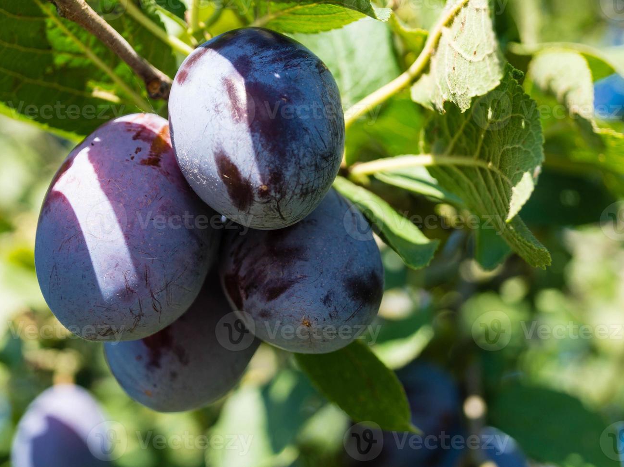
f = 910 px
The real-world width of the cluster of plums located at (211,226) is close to 2.7 inches.
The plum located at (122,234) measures 1.4 inches across.
